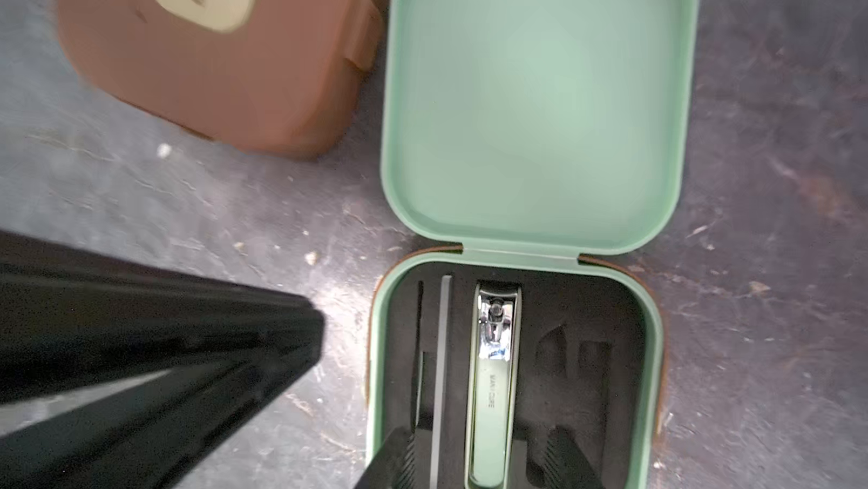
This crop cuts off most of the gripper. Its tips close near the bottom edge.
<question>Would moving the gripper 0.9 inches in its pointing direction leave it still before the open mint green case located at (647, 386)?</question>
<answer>Yes.</answer>
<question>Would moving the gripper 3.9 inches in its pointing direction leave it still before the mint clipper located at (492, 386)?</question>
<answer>No.</answer>
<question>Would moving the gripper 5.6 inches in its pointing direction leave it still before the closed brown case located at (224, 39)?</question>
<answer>No.</answer>
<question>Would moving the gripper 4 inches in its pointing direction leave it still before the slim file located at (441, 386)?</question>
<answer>No.</answer>
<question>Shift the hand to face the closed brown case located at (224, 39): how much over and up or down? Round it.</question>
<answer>4 inches left, 4 inches up.</answer>
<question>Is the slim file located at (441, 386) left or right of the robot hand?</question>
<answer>Left.</answer>
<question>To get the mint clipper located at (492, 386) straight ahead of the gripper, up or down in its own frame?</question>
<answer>Down.</answer>
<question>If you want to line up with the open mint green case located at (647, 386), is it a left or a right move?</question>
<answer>Right.</answer>
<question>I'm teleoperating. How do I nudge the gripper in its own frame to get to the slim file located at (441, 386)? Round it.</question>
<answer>1 inch left, 1 inch down, 2 inches forward.</answer>
